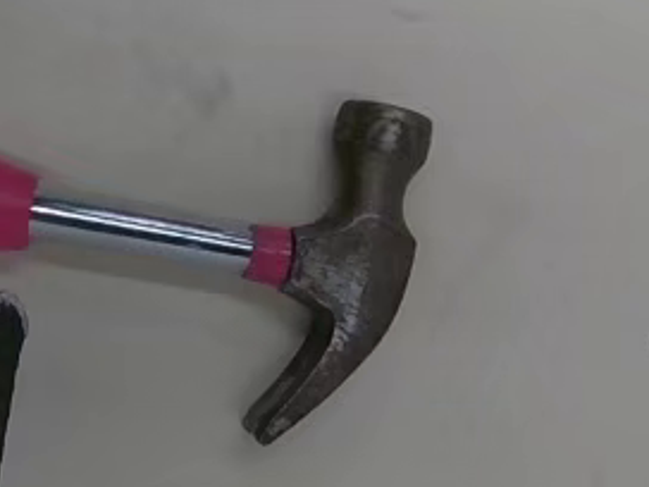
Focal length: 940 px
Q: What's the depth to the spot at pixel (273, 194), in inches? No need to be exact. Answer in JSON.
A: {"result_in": 8}
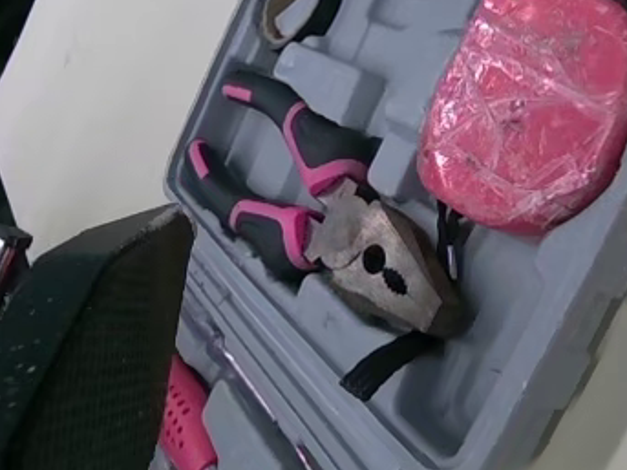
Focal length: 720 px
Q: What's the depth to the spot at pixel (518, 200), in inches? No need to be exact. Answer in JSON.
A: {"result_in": 6}
